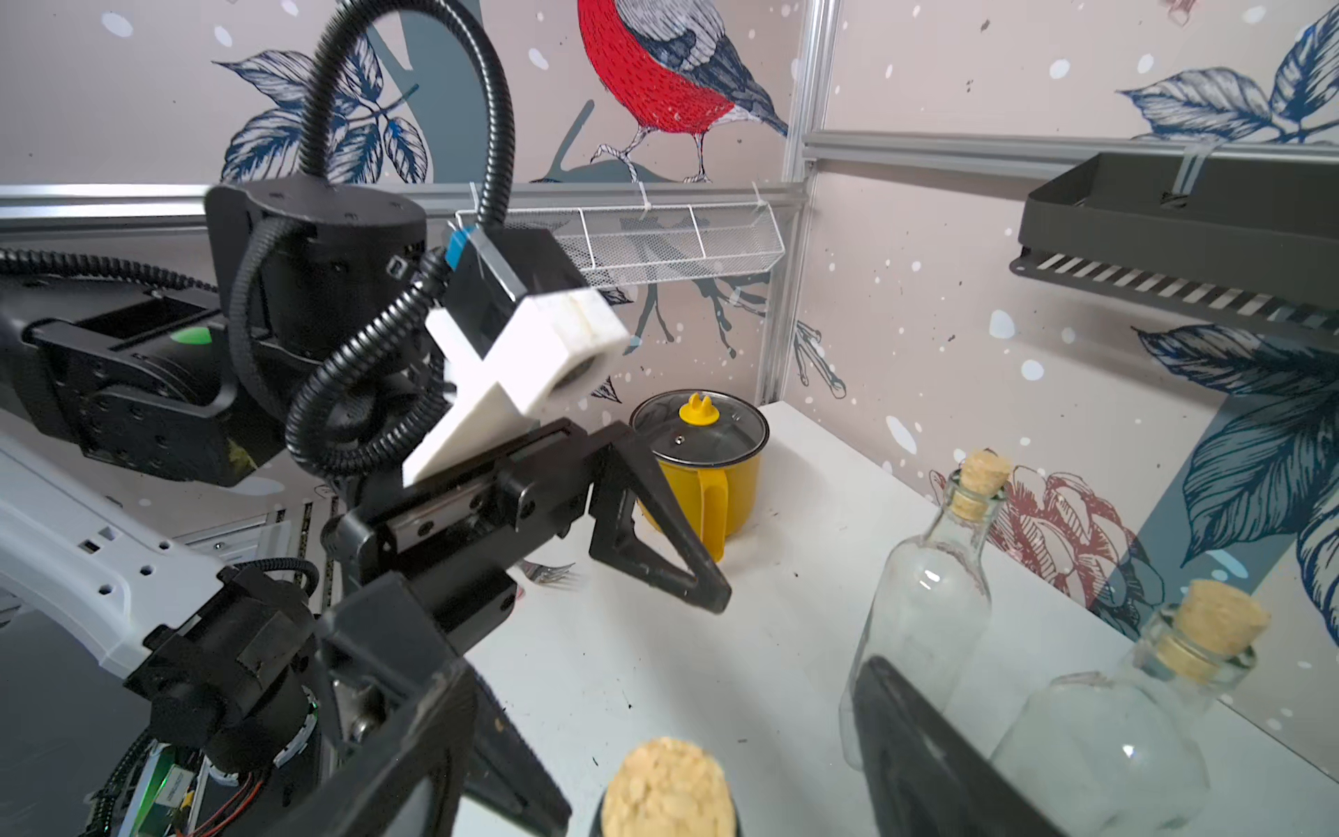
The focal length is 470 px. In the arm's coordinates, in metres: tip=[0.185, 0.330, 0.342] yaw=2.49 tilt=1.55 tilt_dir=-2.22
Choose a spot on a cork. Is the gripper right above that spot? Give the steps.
Cork: at (666, 789)
Where the gripper would land: below the image
Gap right in the image ~ -0.001 m
Gap up in the image ~ -0.017 m, ignoring height (the point only appears above the landing spot because of the viewpoint)
Image right, in the arm's axes = (cos(yaw), sin(yaw)) = (cos(2.49), sin(2.49)) = (-0.795, 0.606)
Image up, in the arm's axes = (-sin(yaw), cos(yaw)) = (-0.606, -0.795)
Move = gap right * image right + gap up * image up = -0.001 * (-0.795, 0.606) + (-0.017) * (-0.606, -0.795) = (0.011, 0.013) m
New position = tip + move = (0.185, 0.330) + (0.011, 0.013) = (0.196, 0.343) m
Length of the move = sqrt(0.011**2 + 0.013**2) = 0.017 m
Lined up (within 0.02 m)? 0.017 < 0.02, so yes
